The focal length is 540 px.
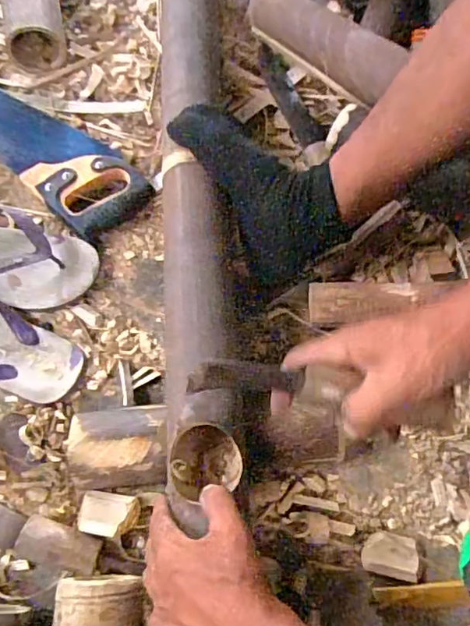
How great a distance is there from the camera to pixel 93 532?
1.733 ft

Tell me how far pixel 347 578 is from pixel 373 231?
382 mm

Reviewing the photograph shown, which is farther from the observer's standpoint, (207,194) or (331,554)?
(207,194)

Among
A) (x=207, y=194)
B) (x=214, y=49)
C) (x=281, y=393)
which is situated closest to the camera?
(x=281, y=393)

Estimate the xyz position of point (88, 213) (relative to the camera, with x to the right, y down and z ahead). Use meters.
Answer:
(-0.178, -0.120, 0.669)

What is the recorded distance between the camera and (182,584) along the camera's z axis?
38.9 cm

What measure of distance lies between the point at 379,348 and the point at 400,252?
1.076ft

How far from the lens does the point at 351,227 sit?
63.4cm

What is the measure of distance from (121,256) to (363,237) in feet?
0.956

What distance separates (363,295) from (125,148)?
0.372m

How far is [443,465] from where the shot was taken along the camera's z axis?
1.865ft

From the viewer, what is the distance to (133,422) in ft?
1.791

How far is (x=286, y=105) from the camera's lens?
2.403 feet

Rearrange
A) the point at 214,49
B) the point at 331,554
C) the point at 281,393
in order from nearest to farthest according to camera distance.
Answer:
the point at 281,393, the point at 331,554, the point at 214,49

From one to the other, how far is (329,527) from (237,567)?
7.18 inches

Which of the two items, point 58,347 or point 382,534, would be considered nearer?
point 382,534

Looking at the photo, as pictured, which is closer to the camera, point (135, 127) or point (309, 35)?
point (309, 35)

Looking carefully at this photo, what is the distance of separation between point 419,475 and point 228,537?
0.258 m

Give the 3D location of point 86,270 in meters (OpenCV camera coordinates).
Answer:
(-0.176, -0.048, 0.647)

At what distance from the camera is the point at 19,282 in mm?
637

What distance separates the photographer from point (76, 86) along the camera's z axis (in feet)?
2.506

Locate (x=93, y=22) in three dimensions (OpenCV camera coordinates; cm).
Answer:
(-20.1, -41.2, 80.1)

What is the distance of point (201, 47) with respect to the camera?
710 mm
